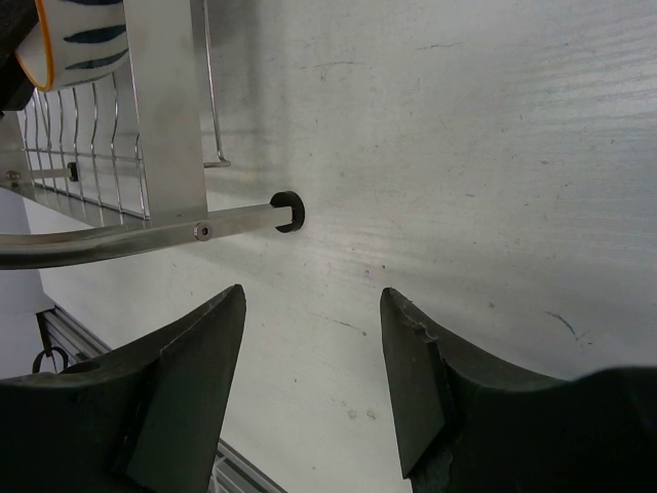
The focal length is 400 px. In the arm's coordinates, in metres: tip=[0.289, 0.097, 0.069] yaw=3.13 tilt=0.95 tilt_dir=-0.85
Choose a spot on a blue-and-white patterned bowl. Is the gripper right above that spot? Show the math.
Blue-and-white patterned bowl: at (76, 45)
Spot straight below the gripper: (398, 267)
Offset right in the picture ≈ -0.142 m
Offset up in the picture ≈ 0.105 m
Picture right, in the arm's axes = (cos(yaw), sin(yaw)) = (cos(3.13), sin(3.13)) = (-1.000, 0.012)
Picture up, in the arm's axes = (-sin(yaw), cos(yaw)) = (-0.012, -1.000)
Move = offset right × picture right + offset up × picture up = -0.142 × (-1.000, 0.012) + 0.105 × (-0.012, -1.000) = (0.141, -0.107) m
New position = tip + move = (0.289, 0.097) + (0.141, -0.107) = (0.430, -0.010) m
Distance to move = √(0.141² + (-0.107)²) = 0.177 m
Lined up (within 0.02 m)? 0.177 ≥ 0.02, so no
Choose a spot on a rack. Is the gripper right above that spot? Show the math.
Rack: at (115, 151)
Spot straight below the gripper: (398, 267)
Offset right in the picture ≈ -0.327 m
Offset up in the picture ≈ 0.055 m
Picture right, in the arm's axes = (cos(yaw), sin(yaw)) = (cos(3.13), sin(3.13)) = (-1.000, 0.012)
Picture up, in the arm's axes = (-sin(yaw), cos(yaw)) = (-0.012, -1.000)
Move = offset right × picture right + offset up × picture up = -0.327 × (-1.000, 0.012) + 0.055 × (-0.012, -1.000) = (0.326, -0.059) m
New position = tip + move = (0.289, 0.097) + (0.326, -0.059) = (0.615, 0.038) m
Distance to move = √(0.326² + (-0.059)²) = 0.331 m
Lined up (within 0.02 m)? 0.331 ≥ 0.02, so no
